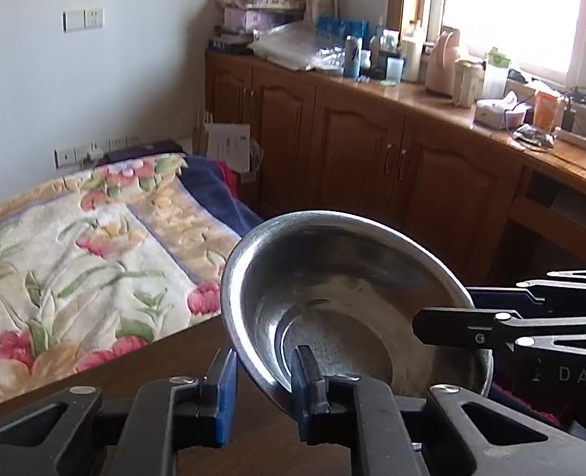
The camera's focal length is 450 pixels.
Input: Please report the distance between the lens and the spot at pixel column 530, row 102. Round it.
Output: about 124 cm
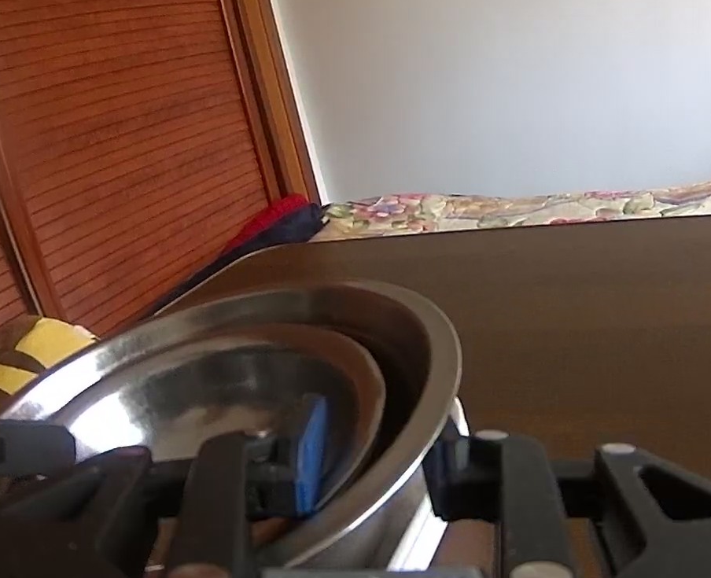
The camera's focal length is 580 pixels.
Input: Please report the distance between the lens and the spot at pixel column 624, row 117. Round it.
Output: about 183 cm
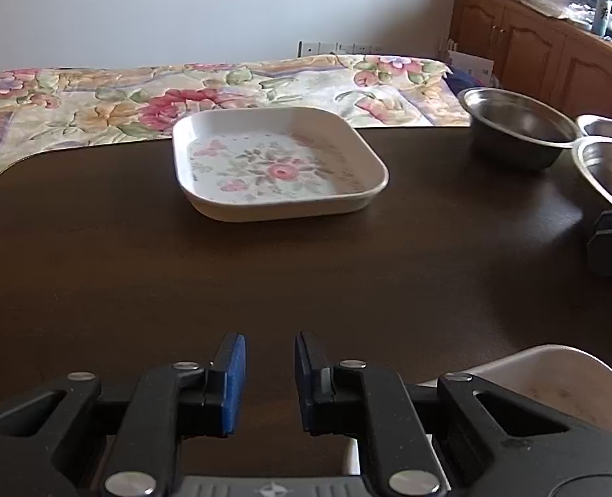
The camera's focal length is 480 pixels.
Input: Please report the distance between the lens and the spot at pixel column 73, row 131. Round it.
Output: about 89 cm
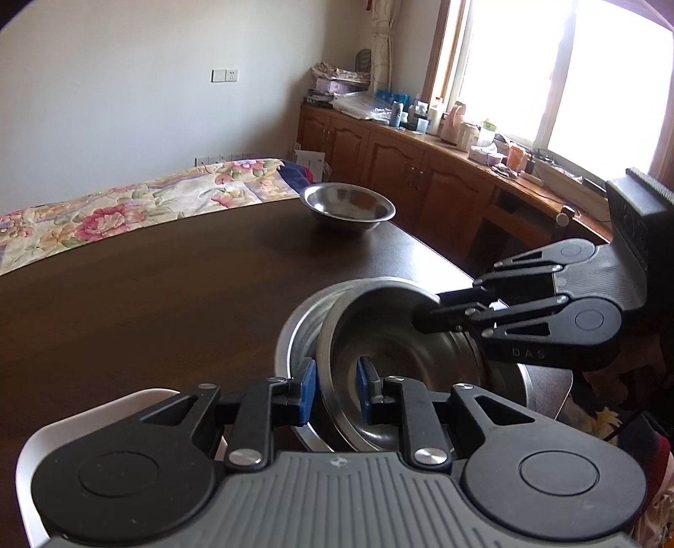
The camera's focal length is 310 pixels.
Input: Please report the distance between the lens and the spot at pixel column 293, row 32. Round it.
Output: about 154 cm
